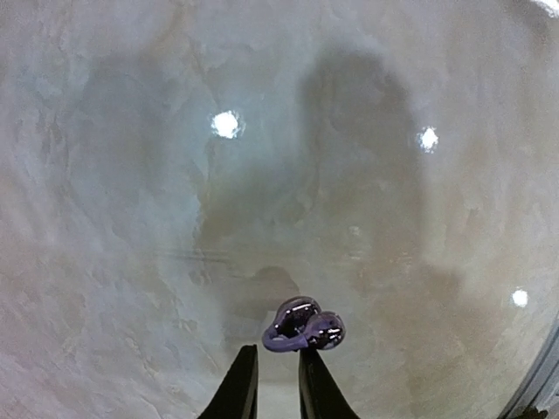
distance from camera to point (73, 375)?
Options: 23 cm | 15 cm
15 cm
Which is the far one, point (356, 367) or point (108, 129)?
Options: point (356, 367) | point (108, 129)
point (356, 367)
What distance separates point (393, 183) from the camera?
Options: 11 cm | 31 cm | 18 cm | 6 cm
11 cm
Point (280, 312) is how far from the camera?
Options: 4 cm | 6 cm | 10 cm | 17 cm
10 cm
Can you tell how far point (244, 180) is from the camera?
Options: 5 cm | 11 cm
11 cm
